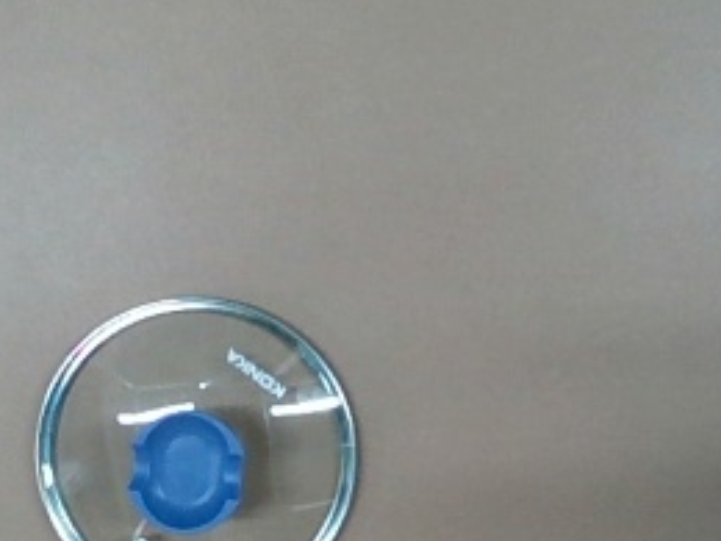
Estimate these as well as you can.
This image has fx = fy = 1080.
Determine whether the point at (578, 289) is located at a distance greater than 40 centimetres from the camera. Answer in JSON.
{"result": true}
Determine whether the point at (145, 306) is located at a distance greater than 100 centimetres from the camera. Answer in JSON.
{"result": false}
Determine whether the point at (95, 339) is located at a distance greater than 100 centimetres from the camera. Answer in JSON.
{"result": false}
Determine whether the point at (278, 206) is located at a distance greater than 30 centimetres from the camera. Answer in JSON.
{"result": true}
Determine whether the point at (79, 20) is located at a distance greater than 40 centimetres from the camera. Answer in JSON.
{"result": true}
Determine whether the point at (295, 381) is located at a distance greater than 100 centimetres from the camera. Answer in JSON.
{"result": false}
